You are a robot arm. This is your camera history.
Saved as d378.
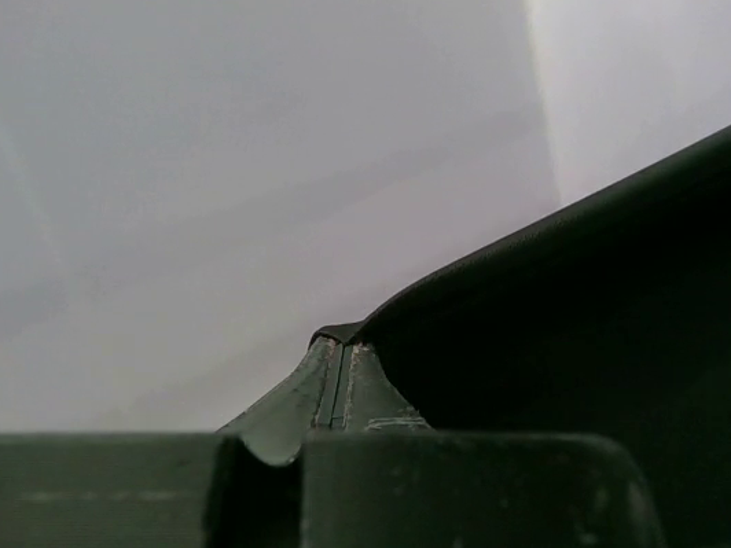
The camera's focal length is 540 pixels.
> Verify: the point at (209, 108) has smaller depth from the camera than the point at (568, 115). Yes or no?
yes
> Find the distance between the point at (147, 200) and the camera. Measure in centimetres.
The depth is 64.3 centimetres.
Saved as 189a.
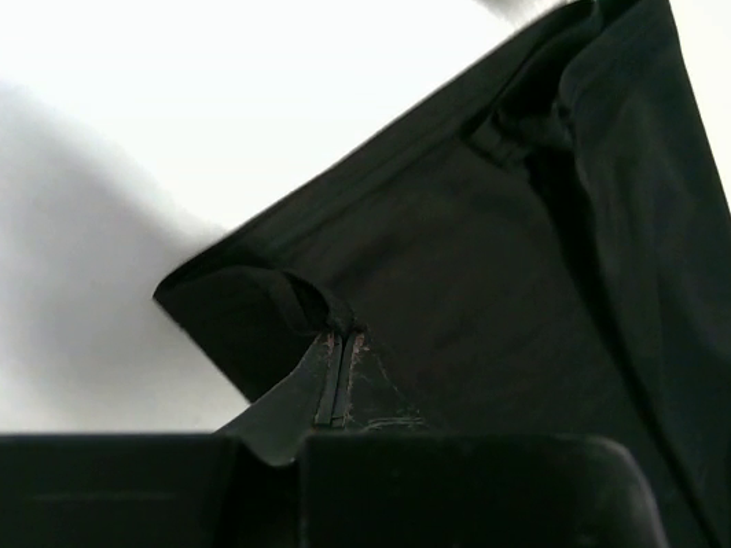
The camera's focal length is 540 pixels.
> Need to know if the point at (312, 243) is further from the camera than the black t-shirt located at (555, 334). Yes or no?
no
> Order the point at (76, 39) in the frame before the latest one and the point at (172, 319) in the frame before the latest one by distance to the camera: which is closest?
the point at (76, 39) in the frame before the latest one
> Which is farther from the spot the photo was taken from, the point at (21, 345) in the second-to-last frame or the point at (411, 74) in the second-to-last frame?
The point at (411, 74) in the second-to-last frame is the farther one.
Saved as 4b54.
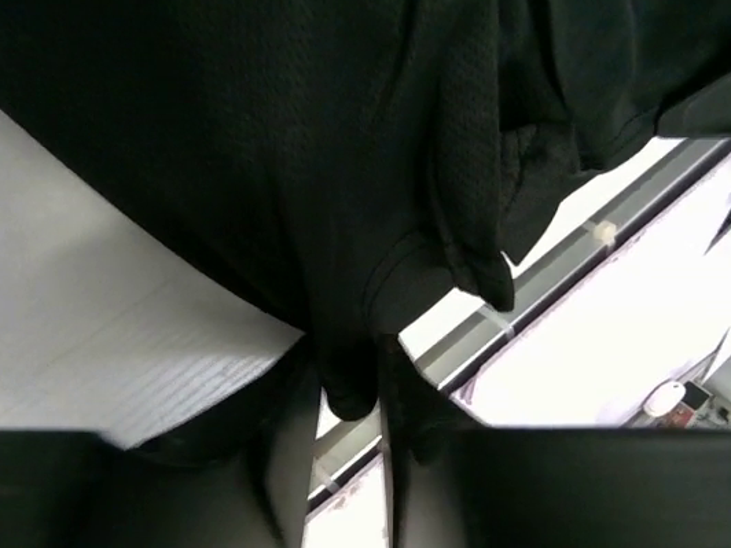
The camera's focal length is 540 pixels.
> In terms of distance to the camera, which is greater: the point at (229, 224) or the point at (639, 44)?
The point at (639, 44) is the farther one.
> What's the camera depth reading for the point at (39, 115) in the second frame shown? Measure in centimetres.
The depth is 17.4 centimetres.
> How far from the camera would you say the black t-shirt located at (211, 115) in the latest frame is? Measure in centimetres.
Roughly 8.9 centimetres from the viewpoint.
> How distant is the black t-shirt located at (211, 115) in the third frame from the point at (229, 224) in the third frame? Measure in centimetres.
2.3 centimetres or so.
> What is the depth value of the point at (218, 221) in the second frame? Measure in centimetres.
That's 20.0 centimetres.
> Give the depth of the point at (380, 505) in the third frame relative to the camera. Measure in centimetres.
It's about 23.7 centimetres away.
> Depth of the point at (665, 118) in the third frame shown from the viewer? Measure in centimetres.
Roughly 17.7 centimetres from the viewpoint.
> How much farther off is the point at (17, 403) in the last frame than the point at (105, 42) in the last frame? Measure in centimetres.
Something like 2.7 centimetres.
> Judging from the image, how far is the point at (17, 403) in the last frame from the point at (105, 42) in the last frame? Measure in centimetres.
It's about 7.1 centimetres.
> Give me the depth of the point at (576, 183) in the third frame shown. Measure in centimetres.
I'd say 17.9 centimetres.
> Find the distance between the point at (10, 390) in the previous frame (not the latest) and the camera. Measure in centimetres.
It's roughly 19.2 centimetres from the lens.
